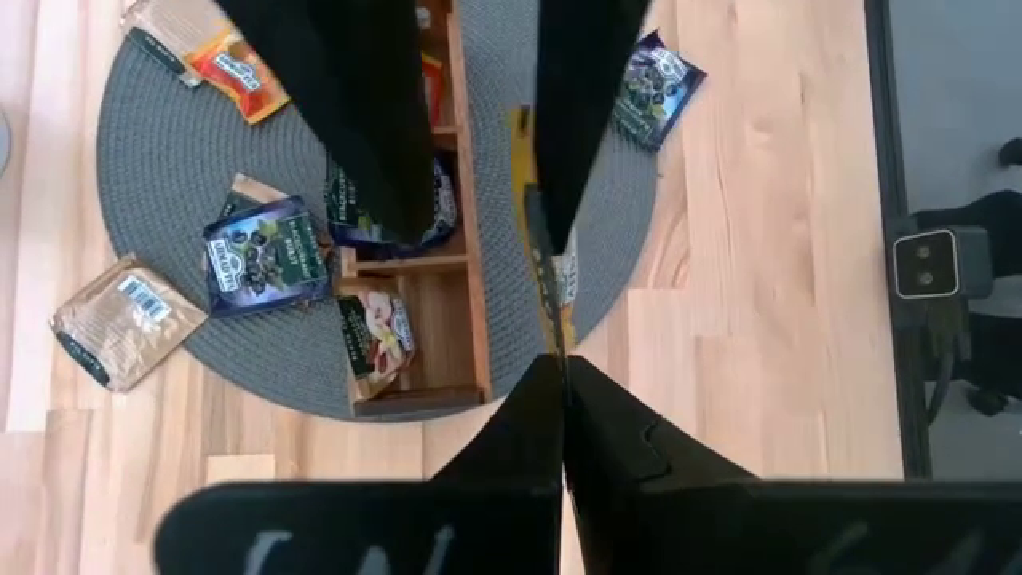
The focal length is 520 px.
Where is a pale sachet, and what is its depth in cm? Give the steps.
Position in the image: (128, 320)
Edges: (80, 363), (167, 281)
Span in the image = √((167 − 80)² + (363 − 281)²) = 120 px
True span ≈ 7.4 cm
Depth = focal length × true span ÷ span in the image = 520 × 7.4 ÷ 120 = 32.1 cm
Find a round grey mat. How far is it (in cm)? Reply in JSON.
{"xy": [176, 176], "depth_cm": 33.5}
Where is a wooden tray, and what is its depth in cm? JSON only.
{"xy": [463, 240], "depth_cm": 33.0}
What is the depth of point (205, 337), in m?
0.327
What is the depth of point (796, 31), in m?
0.385
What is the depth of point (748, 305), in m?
0.361
